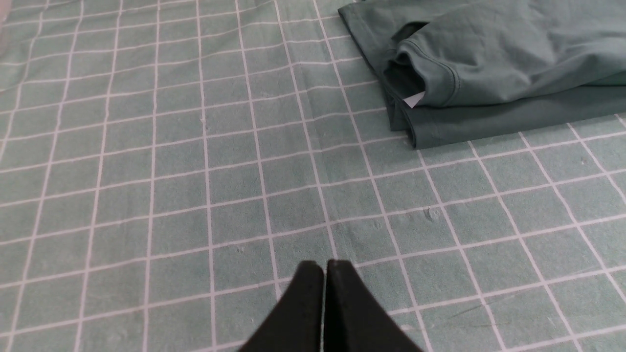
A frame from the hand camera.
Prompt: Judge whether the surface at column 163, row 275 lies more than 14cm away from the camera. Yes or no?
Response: Yes.

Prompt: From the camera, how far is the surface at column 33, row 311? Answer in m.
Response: ~0.324m.

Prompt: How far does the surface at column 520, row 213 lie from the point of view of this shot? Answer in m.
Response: ~0.355m.

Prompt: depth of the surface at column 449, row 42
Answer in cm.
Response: ~40.9cm.

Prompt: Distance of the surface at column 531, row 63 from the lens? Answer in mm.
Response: ~404mm.

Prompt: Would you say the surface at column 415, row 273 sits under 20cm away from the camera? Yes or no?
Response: No.

